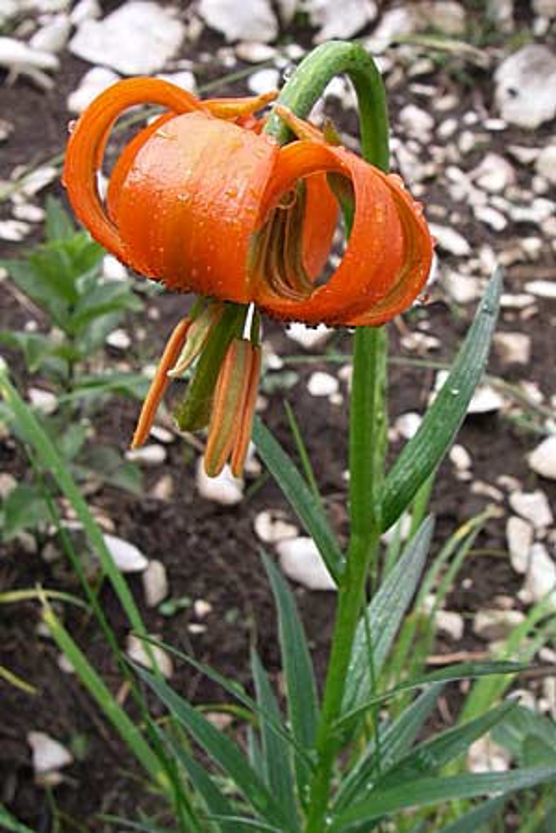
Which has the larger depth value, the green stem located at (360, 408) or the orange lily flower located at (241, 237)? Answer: The green stem is more distant.
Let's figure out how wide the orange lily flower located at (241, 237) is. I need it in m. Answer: Just about 0.051 metres.
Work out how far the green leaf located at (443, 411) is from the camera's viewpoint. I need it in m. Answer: The green leaf located at (443, 411) sits about 0.342 metres away.
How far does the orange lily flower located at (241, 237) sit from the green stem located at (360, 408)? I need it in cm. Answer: Roughly 6.7 centimetres in a straight line.
